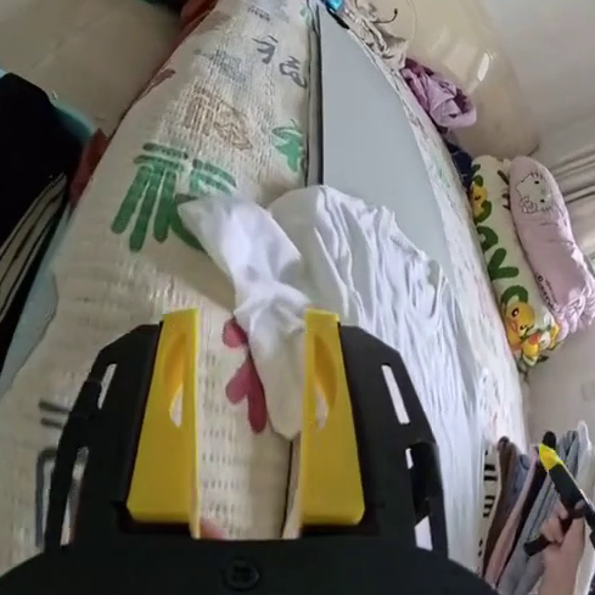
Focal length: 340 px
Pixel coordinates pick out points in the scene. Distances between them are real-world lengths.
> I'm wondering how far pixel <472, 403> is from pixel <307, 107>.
Looks like 0.546 m.
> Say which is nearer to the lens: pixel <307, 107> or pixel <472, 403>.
Pixel <307, 107>.
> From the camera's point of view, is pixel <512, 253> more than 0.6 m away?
Yes
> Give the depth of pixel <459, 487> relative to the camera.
0.415 m, roughly.
